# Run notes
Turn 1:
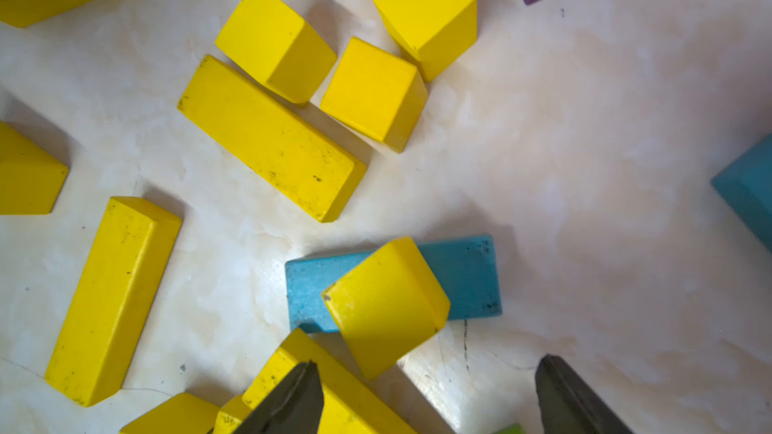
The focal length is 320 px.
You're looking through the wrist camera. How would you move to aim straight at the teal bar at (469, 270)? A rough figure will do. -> 15 millimetres right, then 7 millimetres up
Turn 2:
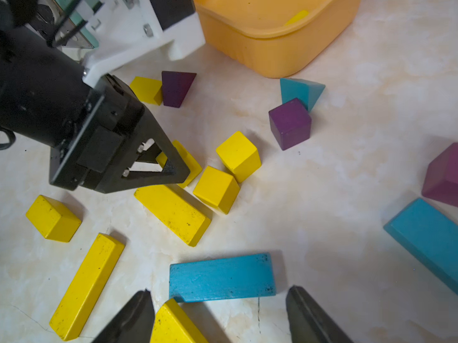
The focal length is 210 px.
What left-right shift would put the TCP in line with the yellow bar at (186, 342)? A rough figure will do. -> 25 millimetres left
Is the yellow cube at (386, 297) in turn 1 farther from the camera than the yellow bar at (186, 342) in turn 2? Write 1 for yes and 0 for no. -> 0
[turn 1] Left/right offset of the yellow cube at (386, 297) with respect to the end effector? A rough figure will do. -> 14 millimetres left
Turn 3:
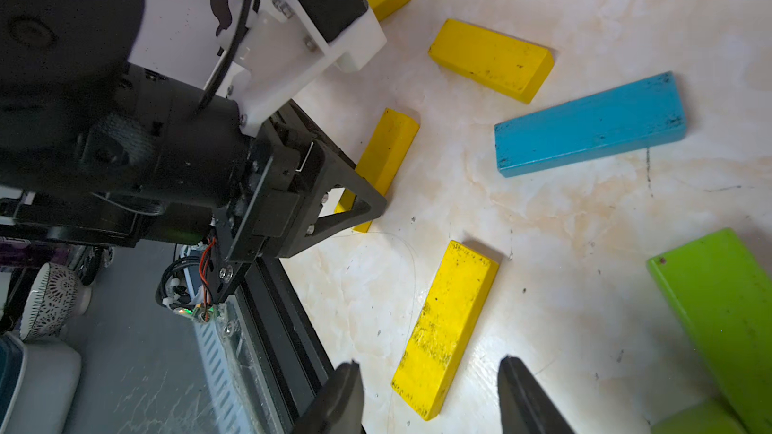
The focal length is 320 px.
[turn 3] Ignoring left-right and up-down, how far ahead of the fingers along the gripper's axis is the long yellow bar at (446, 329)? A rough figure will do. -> 70 millimetres
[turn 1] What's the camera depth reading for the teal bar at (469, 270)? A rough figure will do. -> 126 millimetres
